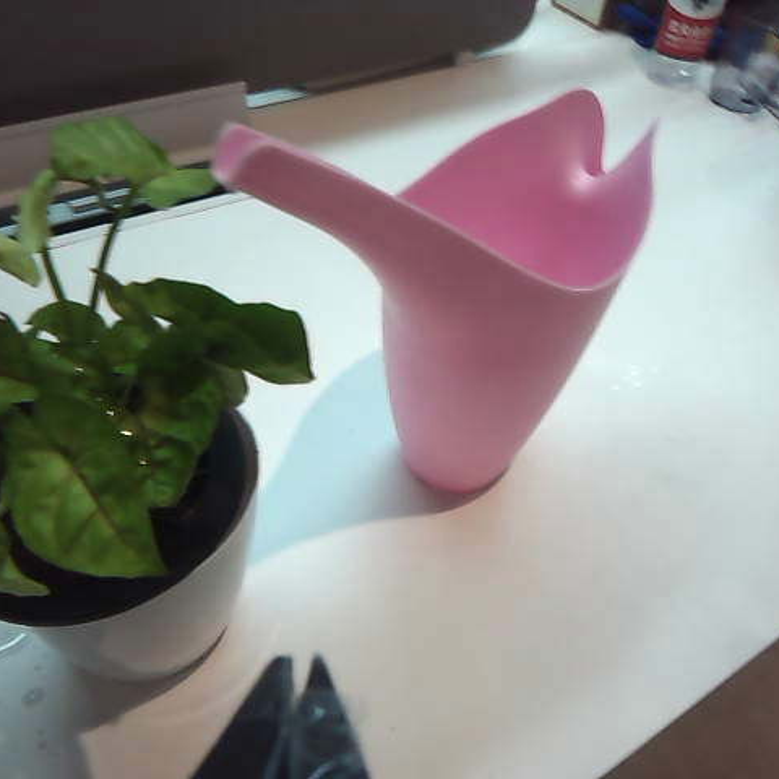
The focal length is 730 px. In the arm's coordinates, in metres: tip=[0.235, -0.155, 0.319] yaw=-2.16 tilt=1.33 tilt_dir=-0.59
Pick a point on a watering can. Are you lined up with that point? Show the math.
Watering can: pixel (505, 310)
Where the gripper would land if lowered straight down: below the image
Error right in the image ≈ 0.067 m
Error up in the image ≈ 0.213 m
Image right, in the arm's axes = (cos(yaw), sin(yaw)) = (cos(-2.16), sin(-2.16)) = (-0.556, -0.831)
Image up, in the arm's axes = (-sin(yaw), cos(yaw)) = (0.831, -0.556)
Move = error right · image right + error up · image up = 0.067 · (-0.556, -0.831) + 0.213 · (0.831, -0.556) = (0.140, -0.174) m
Goal = tip + move = (0.235, -0.155) + (0.140, -0.174) = (0.375, -0.329) m
Distance to move = √(0.140² + (-0.174)²) = 0.223 m
Lined up (within 0.02 m)? 0.223 ≥ 0.02, so no
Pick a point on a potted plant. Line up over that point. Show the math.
Potted plant: pixel (85, 489)
Where the gripper would land if lowered straight down: below the image
Error right in the image ≈ -0.076 m
Error up in the image ≈ 0.099 m
Image right, in the arm's axes = (cos(yaw), sin(yaw)) = (cos(-2.16), sin(-2.16)) = (-0.556, -0.831)
Image up, in the arm's axes = (-sin(yaw), cos(yaw)) = (0.831, -0.556)
Move = error right · image right + error up · image up = -0.076 · (-0.556, -0.831) + 0.099 · (0.831, -0.556) = (0.125, 0.008) m
Goal = tip + move = (0.235, -0.155) + (0.125, 0.008) = (0.360, -0.147) m
Distance to move = √(0.125² + 0.008²) = 0.125 m
Lined up before the move (within 0.02 m)? 0.125 ≥ 0.02, so no
